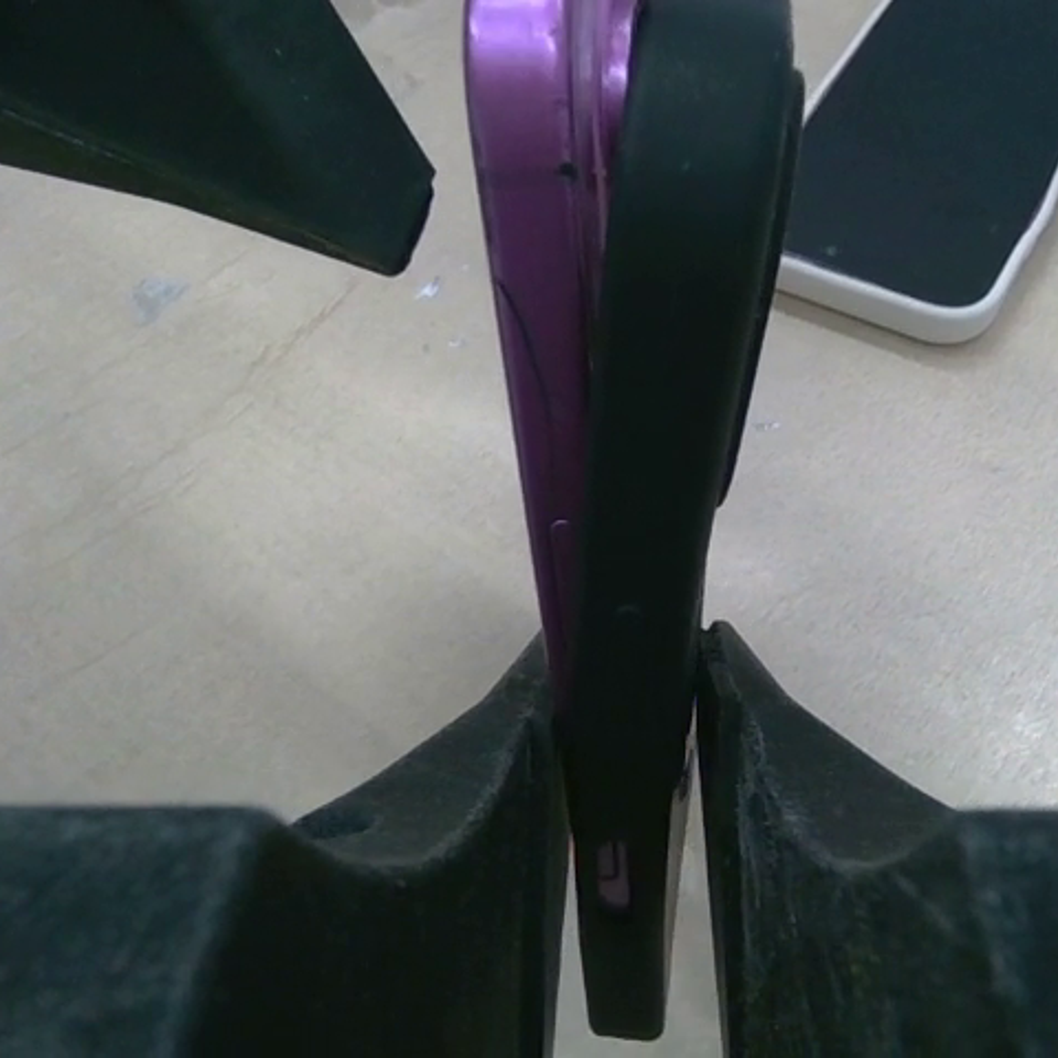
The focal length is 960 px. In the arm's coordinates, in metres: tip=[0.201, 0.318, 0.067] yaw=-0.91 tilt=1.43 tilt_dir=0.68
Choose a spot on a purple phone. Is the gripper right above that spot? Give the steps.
Purple phone: pixel (547, 45)
Spot straight below the gripper: (635, 642)
Gap right in the picture: about 0.006 m (measured in the arm's xy plane; from this camera angle, the point appears left of the landing spot)
Gap up in the picture: about 0.001 m
Picture right, in the arm's axes = (cos(yaw), sin(yaw)) = (cos(-0.91), sin(-0.91)) = (0.614, -0.790)
Picture up, in the arm's axes = (-sin(yaw), cos(yaw)) = (0.790, 0.614)
Move = gap right * picture right + gap up * picture up = 0.006 * (0.614, -0.790) + 0.001 * (0.790, 0.614) = (0.004, -0.004) m
New position = tip + move = (0.201, 0.318) + (0.004, -0.004) = (0.205, 0.314) m
Distance to move = sqrt(0.004^2 + (-0.004)^2) = 0.006 m
Lined up (within 0.02 m)? 0.006 < 0.02, so yes
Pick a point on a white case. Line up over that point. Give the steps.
White case: pixel (942, 325)
Spot straight below the gripper: (635, 642)
Gap right in the picture: about 0.069 m
Gap up in the picture: about 0.106 m
Picture right, in the arm's axes = (cos(yaw), sin(yaw)) = (cos(-0.91), sin(-0.91)) = (0.614, -0.790)
Picture up, in the arm's axes = (-sin(yaw), cos(yaw)) = (0.790, 0.614)
Move = gap right * picture right + gap up * picture up = 0.069 * (0.614, -0.790) + 0.106 * (0.790, 0.614) = (0.126, 0.011) m
New position = tip + move = (0.201, 0.318) + (0.126, 0.011) = (0.327, 0.329) m
Distance to move = sqrt(0.126^2 + 0.011^2) = 0.126 m
Lined up to begin with (within 0.02 m)? 0.126 >= 0.02, so no
